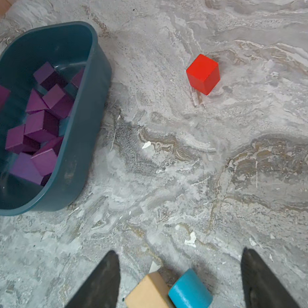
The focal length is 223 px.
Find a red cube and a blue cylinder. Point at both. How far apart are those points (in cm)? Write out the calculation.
Red cube: pixel (203, 74), depth ~ 27.1 cm
Blue cylinder: pixel (190, 296), depth ~ 19.0 cm
Difference across the image ~ 19.9 cm
Depth difference = 27.1 - 19.0 = 8.1 cm
Distance = sqrt(difference across the image**2 + depth difference**2) = sqrt(19.9**2 + 8.1**2) = 21.5 cm
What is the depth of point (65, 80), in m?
0.37
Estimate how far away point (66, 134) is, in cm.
24.1
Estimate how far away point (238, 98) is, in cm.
28.0
